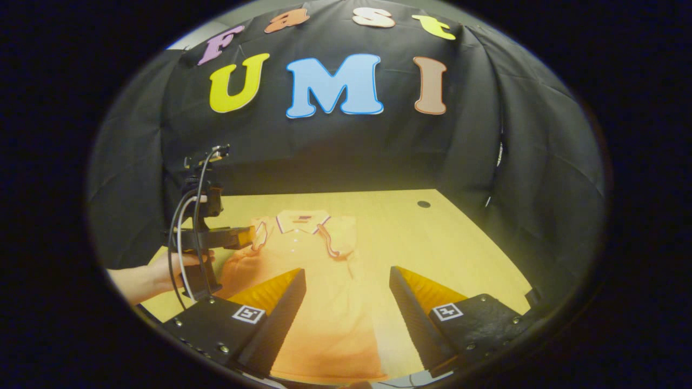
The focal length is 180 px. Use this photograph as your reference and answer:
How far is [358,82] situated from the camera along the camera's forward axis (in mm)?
470

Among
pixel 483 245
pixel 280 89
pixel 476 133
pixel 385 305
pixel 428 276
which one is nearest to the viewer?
pixel 385 305

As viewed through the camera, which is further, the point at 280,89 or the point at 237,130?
the point at 237,130

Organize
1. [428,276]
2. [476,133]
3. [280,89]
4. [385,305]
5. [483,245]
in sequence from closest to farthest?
[385,305], [428,276], [483,245], [280,89], [476,133]

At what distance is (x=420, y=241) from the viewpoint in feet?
1.481

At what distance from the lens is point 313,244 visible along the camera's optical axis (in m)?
0.445

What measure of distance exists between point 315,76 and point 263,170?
1.562 feet

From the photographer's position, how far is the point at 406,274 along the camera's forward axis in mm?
127

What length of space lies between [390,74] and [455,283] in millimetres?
761

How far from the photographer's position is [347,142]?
0.612 m

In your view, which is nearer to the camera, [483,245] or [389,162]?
[483,245]

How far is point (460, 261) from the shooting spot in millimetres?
359

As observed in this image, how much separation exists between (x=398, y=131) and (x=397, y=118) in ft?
0.193

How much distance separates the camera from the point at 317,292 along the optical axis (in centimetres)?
30.7

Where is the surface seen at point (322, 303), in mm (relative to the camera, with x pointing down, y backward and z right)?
(235, -284, -48)

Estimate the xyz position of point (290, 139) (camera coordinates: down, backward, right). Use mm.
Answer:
(-260, -588, -213)

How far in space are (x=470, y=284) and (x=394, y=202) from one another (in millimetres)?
448

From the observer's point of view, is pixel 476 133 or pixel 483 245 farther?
pixel 476 133

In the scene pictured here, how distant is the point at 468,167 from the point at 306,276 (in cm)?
77.9

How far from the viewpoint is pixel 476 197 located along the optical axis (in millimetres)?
647

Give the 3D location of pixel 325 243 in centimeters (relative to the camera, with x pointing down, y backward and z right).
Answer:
(13.5, -44.8, -5.8)

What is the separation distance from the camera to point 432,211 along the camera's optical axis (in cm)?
58.8

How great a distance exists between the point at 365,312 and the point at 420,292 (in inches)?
9.63
